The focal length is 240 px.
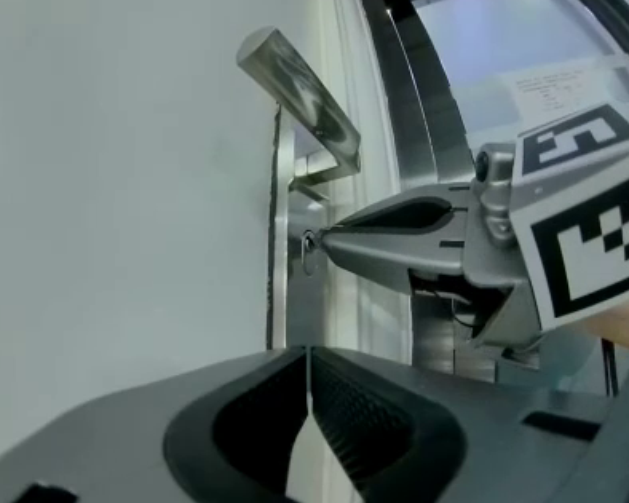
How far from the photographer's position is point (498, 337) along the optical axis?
103mm

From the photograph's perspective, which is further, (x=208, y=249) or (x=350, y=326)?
(x=350, y=326)

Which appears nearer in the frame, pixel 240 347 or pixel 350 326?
pixel 240 347

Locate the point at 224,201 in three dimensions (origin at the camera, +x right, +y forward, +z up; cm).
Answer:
(-5.6, 14.2, 3.0)

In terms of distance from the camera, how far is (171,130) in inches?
4.33

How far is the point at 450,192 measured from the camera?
0.508 ft

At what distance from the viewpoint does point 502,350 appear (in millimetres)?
111

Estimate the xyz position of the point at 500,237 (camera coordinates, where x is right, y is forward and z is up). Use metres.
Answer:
(0.085, 0.094, 0.005)

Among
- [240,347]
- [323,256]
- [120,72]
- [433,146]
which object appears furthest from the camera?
[433,146]

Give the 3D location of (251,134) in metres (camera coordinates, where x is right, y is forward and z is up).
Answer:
(-0.048, 0.165, 0.088)

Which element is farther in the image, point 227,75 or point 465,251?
point 227,75

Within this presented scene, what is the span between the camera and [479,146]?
0.521 metres

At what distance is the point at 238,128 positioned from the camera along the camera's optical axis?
154mm

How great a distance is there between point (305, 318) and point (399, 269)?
0.090 meters

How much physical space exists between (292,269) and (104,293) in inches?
4.76

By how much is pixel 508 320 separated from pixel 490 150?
89mm

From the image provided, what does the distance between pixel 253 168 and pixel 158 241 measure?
0.089 metres

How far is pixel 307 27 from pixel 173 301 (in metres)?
0.383

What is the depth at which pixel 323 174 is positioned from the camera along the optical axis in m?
0.192

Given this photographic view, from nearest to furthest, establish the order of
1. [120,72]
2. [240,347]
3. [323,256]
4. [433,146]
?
1. [120,72]
2. [240,347]
3. [323,256]
4. [433,146]

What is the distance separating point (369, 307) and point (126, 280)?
210 mm

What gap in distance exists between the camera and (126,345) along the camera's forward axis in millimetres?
87

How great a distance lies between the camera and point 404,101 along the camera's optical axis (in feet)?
1.880
